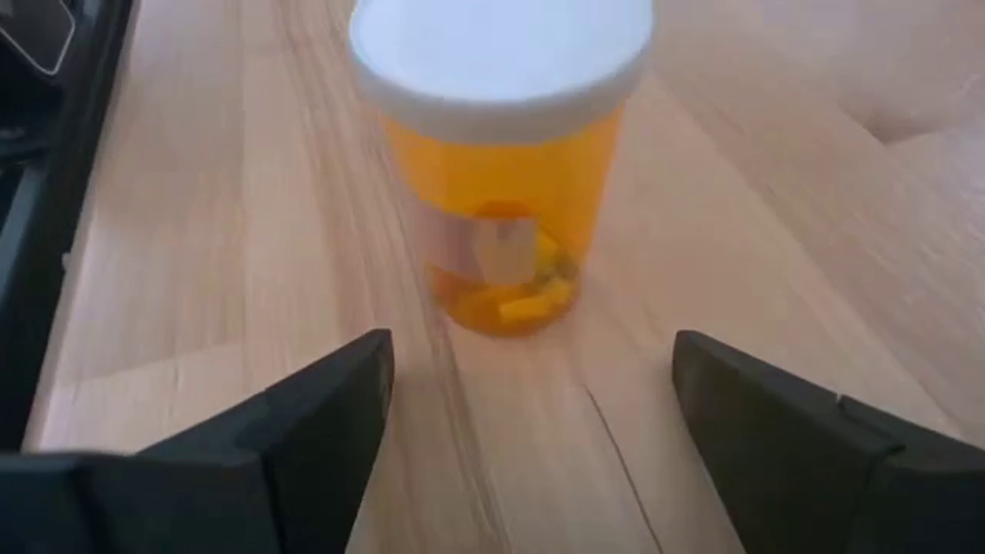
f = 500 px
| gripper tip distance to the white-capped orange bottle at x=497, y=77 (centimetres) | 6.2 |
